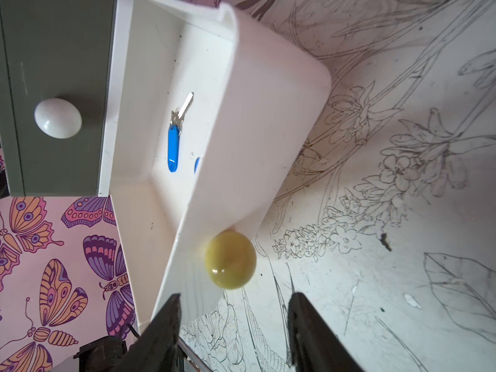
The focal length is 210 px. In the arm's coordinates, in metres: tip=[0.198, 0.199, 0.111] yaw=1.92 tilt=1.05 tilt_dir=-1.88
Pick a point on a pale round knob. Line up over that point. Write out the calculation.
Pale round knob: pixel (57, 115)
Spot straight below the gripper: (353, 268)
Error right in the image ≈ -0.125 m
Error up in the image ≈ 0.105 m
Image right, in the arm's axes = (cos(yaw), sin(yaw)) = (cos(1.92), sin(1.92)) = (-0.342, 0.940)
Image up, in the arm's axes = (-sin(yaw), cos(yaw)) = (-0.940, -0.342)
Move = error right × image right + error up × image up = -0.125 × (-0.342, 0.940) + 0.105 × (-0.940, -0.342) = (-0.056, -0.153) m
New position = tip + move = (0.198, 0.199) + (-0.056, -0.153) = (0.142, 0.046) m
Distance to move = √((-0.056)² + (-0.153)²) = 0.163 m
Already lined up (within 0.02 m)? 0.163 ≥ 0.02, so no
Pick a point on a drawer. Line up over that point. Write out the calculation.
Drawer: pixel (47, 41)
Spot straight below the gripper: (353, 268)
Error right in the image ≈ -0.108 m
Error up in the image ≈ 0.148 m
Image right, in the arm's axes = (cos(yaw), sin(yaw)) = (cos(1.92), sin(1.92)) = (-0.342, 0.940)
Image up, in the arm's axes = (-sin(yaw), cos(yaw)) = (-0.940, -0.342)
Move = error right × image right + error up × image up = -0.108 × (-0.342, 0.940) + 0.148 × (-0.940, -0.342) = (-0.102, -0.152) m
New position = tip + move = (0.198, 0.199) + (-0.102, -0.152) = (0.096, 0.047) m
Distance to move = √((-0.102)² + (-0.152)²) = 0.183 m
Already lined up (within 0.02 m)? 0.183 ≥ 0.02, so no
